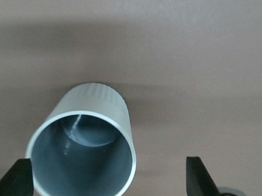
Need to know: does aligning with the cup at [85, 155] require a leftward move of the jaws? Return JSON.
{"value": true}
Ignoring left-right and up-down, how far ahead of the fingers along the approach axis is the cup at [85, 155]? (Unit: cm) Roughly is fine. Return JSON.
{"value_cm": 11}
